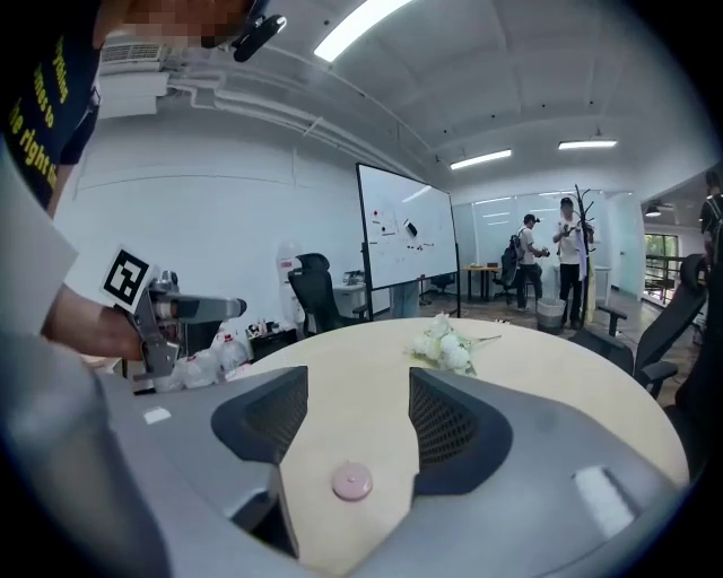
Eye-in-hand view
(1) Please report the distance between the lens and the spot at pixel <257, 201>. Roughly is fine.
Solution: 5 ft
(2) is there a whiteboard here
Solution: Yes
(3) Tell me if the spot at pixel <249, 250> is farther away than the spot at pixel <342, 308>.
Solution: No
